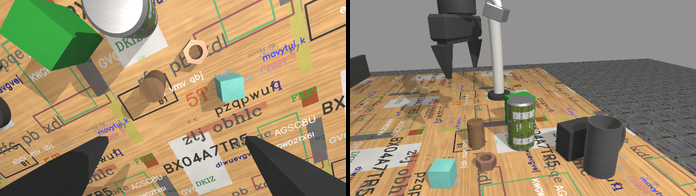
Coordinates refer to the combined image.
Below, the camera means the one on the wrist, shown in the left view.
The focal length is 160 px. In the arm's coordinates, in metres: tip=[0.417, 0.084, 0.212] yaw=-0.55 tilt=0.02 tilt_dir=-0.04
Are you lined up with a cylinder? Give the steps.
Cylinder: pixel (153, 87)
Going straight down, the gripper lands at: (174, 79)
Error right in the picture ~ -0.032 m
Error up in the picture ~ 0.005 m (as if seen from straight overhead; perspective puts the point's pixel below the landing spot)
Picture right, in the arm's axes = (cos(yaw), sin(yaw)) = (cos(-0.55), sin(-0.55)) = (0.853, -0.523)
Picture up, in the arm's axes = (-sin(yaw), cos(yaw)) = (0.523, 0.853)
Move = error right * picture right + error up * picture up = -0.032 * (0.853, -0.523) + 0.005 * (0.523, 0.853) = (-0.025, 0.021) m
Goal = tip + move = (0.417, 0.084) + (-0.025, 0.021) = (0.392, 0.105) m
Distance to move = sqrt((-0.025)**2 + 0.021**2) = 0.033 m
Lined up (within 0.02 m)? 0.033 >= 0.02, so no
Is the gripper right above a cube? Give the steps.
Cube: pixel (229, 87)
Going straight down, the gripper lands at: (174, 79)
Error right in the picture ~ 0.095 m
Error up in the picture ~ -0.005 m
Picture right, in the arm's axes = (cos(yaw), sin(yaw)) = (cos(-0.55), sin(-0.55)) = (0.853, -0.523)
Picture up, in the arm's axes = (-sin(yaw), cos(yaw)) = (0.523, 0.853)
Move = error right * picture right + error up * picture up = 0.095 * (0.853, -0.523) + (-0.005) * (0.523, 0.853) = (0.078, -0.054) m
Goal = tip + move = (0.417, 0.084) + (0.078, -0.054) = (0.495, 0.030) m
Distance to move = sqrt(0.078**2 + (-0.054)**2) = 0.095 m
Lined up (within 0.02 m)? 0.095 >= 0.02, so no
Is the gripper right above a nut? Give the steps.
Nut: pixel (202, 53)
Going straight down, the gripper lands at: (174, 79)
Error right in the picture ~ 0.049 m
Error up in the picture ~ 0.049 m
Picture right, in the arm's axes = (cos(yaw), sin(yaw)) = (cos(-0.55), sin(-0.55)) = (0.853, -0.523)
Picture up, in the arm's axes = (-sin(yaw), cos(yaw)) = (0.523, 0.853)
Move = error right * picture right + error up * picture up = 0.049 * (0.853, -0.523) + 0.049 * (0.523, 0.853) = (0.067, 0.016) m
Goal = tip + move = (0.417, 0.084) + (0.067, 0.016) = (0.484, 0.100) m
Distance to move = sqrt(0.067**2 + 0.016**2) = 0.069 m
Lined up (within 0.02 m)? 0.069 >= 0.02, so no
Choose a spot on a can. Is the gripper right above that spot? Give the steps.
Can: pixel (121, 17)
Going straight down, the gripper lands at: (174, 79)
Error right in the picture ~ -0.051 m
Error up in the picture ~ 0.093 m
Picture right, in the arm's axes = (cos(yaw), sin(yaw)) = (cos(-0.55), sin(-0.55)) = (0.853, -0.523)
Picture up, in the arm's axes = (-sin(yaw), cos(yaw)) = (0.523, 0.853)
Move = error right * picture right + error up * picture up = -0.051 * (0.853, -0.523) + 0.093 * (0.523, 0.853) = (0.005, 0.106) m
Goal = tip + move = (0.417, 0.084) + (0.005, 0.106) = (0.422, 0.190) m
Distance to move = sqrt(0.005**2 + 0.106**2) = 0.106 m
Lined up (within 0.02 m)? 0.106 >= 0.02, so no
